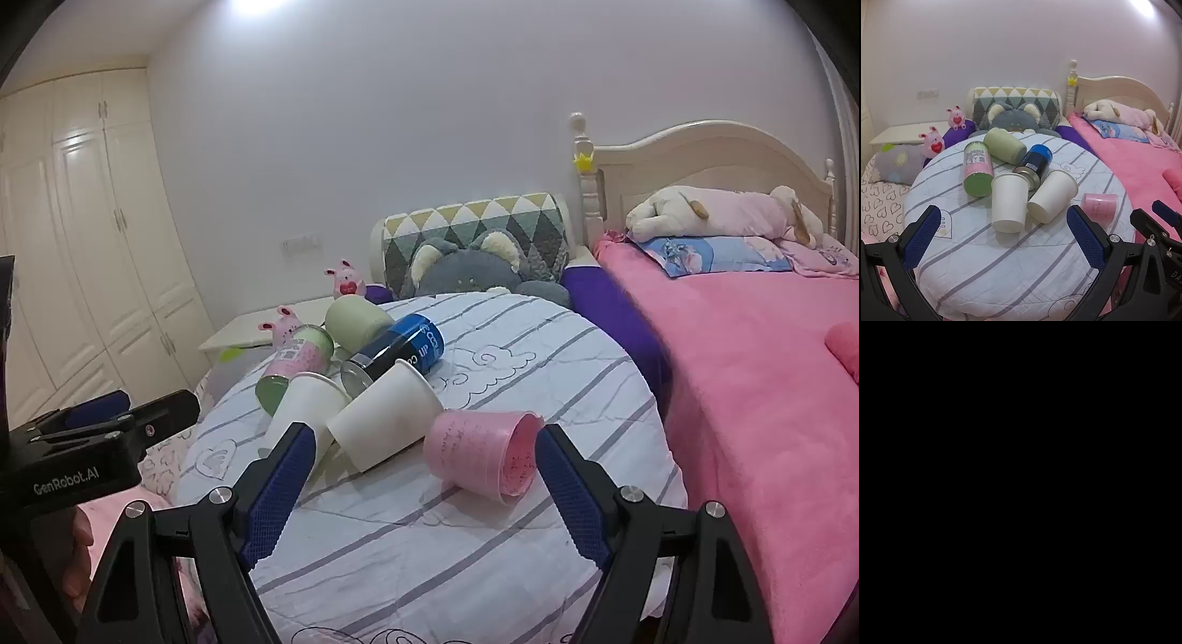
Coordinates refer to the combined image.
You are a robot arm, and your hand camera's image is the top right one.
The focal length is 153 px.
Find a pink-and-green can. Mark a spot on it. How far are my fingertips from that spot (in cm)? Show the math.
Where the fingertips would meet: at (1002, 202), depth ~ 13.1 cm
Pink-and-green can: at (977, 171), depth ~ 28.2 cm
Forward = object depth - fingertip depth = 28.2 - 13.1 = 15.1 cm
Right of the fingertips ~ -4.6 cm
Down from the fingertips ~ -1.7 cm
Total distance = sqrt(forward**2 + right**2 + down**2) = sqrt(15.1**2 + (-4.6)**2 + (-1.7)**2) = 15.9 cm
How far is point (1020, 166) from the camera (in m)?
0.312
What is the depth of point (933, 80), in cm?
113.3
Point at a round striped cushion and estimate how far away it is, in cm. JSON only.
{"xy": [981, 258], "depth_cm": 20.0}
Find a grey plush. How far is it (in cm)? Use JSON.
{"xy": [1013, 121], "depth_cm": 97.8}
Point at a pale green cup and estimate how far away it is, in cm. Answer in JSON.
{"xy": [1005, 146], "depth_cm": 38.8}
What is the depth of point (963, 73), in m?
1.104
